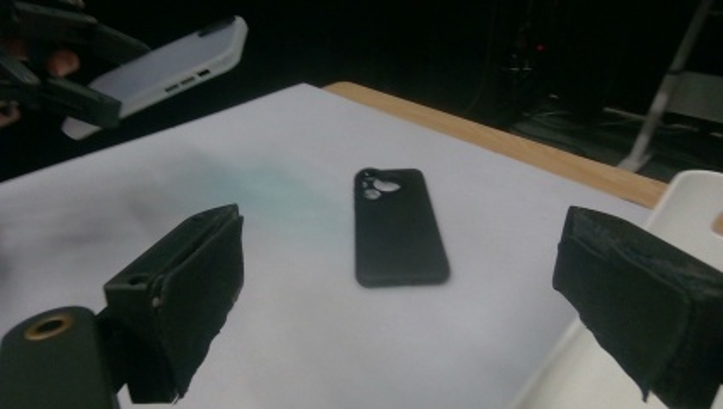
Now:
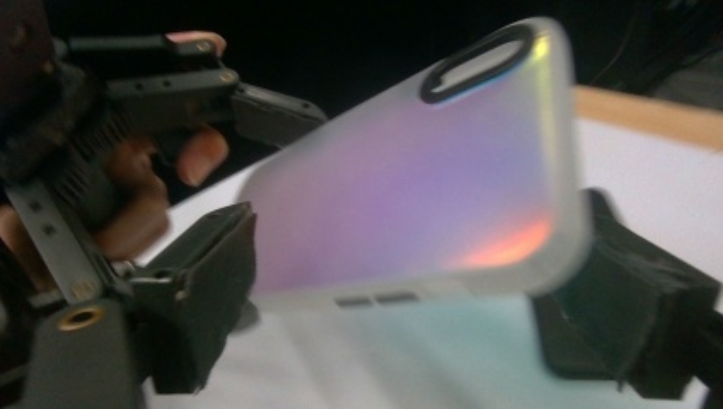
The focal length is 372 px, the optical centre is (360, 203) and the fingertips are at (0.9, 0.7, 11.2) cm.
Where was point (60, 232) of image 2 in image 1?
out of view
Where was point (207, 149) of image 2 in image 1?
[67, 59]
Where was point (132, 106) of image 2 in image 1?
[28, 17]
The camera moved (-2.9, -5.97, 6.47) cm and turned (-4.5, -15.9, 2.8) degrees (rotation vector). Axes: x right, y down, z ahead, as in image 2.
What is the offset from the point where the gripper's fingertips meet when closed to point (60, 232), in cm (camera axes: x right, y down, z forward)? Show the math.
Same point in image 1: out of view, so can't triangulate
Depth by eye ≈ 9.0 cm
Right of the camera = (x − centre x) × depth / focal length = (60 − 360) × 9.0 / 372 = -7.3 cm
Down from the camera = (y − centre y) × depth / focal length = (232 − 203) × 9.0 / 372 = 0.7 cm
From the fingertips = (right, down, depth) − fingertips = (-7.3, 0.7, 9.0) − (0.9, 0.7, 11.2) = (-8.2, 0.0, -2.2) cm
Would the fingertips close on that exact spot? no
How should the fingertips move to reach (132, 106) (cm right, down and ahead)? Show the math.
Same point in image 1: (28, 17)
Lens distortion: small
Corrected for the turn = (28, 17) rotated by (4.5, 15.9, -2.8) degrees = (164, 28)
Shift in y = 28 − 106 = -78 px
Pixels from centre = 28 − 203 = -175 px
Depth = (focal length × move down − pixels from centre × move ahead) / shift = (372 × (-5.97) − (-175) × 6.47) / (-78) = (-2220.84 − (-1132.25)) / (-78) = -1088.59 / (-78) = 14.0 cm
Right of the camera = (x − centre x) × depth / focal length = (132 − 360) × 14.0 / 372 = -8.6 cm
Down from the camera = (y − centre y) × depth / focal length = (106 − 203) × 14.0 / 372 = -3.7 cm
From the fingertips = (right, down, depth) − fingertips = (-8.6, -3.7, 14.0) − (0.9, 0.7, 11.2) = (-9.5, -4.4, 2.8) cm
Would the fingertips close on that exact spot? no
